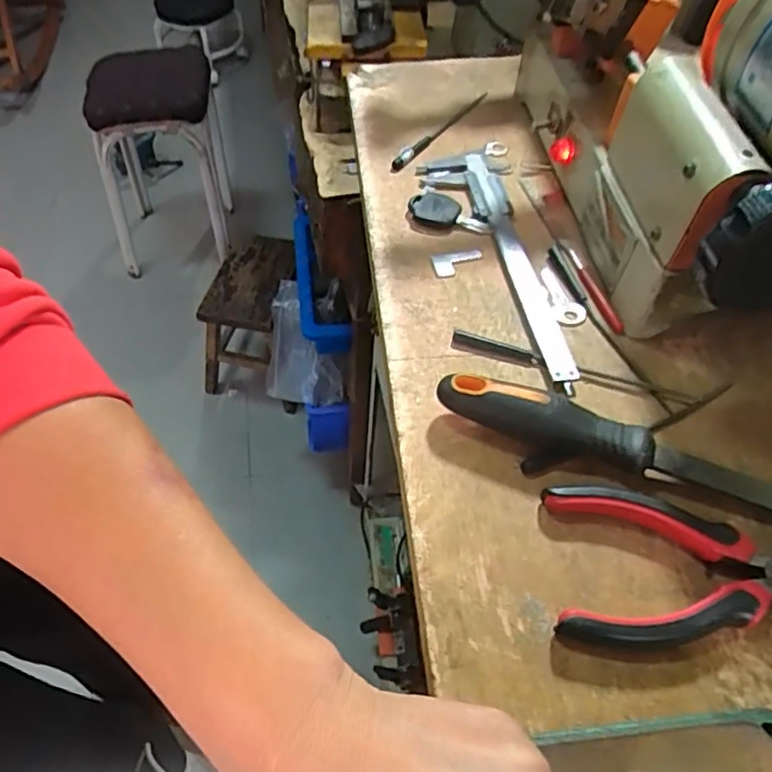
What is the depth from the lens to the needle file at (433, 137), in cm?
48.9
